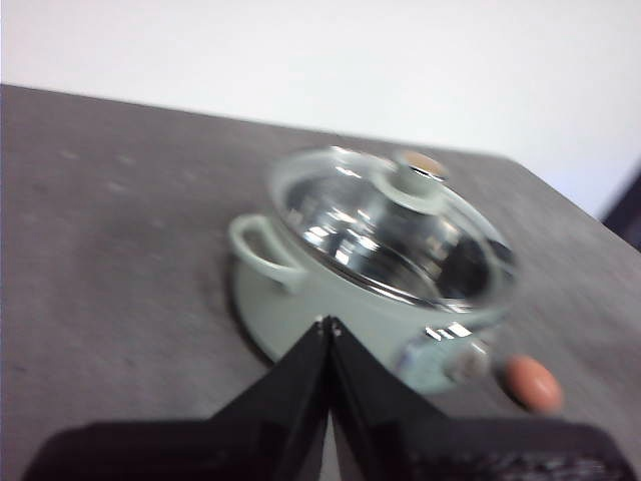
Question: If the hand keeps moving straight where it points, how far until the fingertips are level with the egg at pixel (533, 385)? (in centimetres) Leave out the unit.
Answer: 26.4

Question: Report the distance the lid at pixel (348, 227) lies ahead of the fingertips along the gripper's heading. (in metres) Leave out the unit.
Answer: 0.364

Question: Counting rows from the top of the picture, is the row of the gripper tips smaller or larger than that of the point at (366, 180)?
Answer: larger

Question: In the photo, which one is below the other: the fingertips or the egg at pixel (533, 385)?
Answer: the egg at pixel (533, 385)

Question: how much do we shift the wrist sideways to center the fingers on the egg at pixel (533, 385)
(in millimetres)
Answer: 206 right

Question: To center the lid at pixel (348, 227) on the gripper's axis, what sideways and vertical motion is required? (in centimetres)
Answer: 2.3 right / 9.2 down

